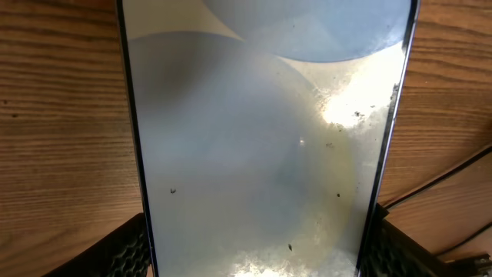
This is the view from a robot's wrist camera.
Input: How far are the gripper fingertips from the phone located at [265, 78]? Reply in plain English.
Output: 5.9 cm from the fingertips.
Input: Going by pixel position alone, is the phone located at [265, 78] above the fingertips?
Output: Yes.
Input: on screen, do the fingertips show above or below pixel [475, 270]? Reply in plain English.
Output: The fingertips appear above pixel [475, 270] in the photo.
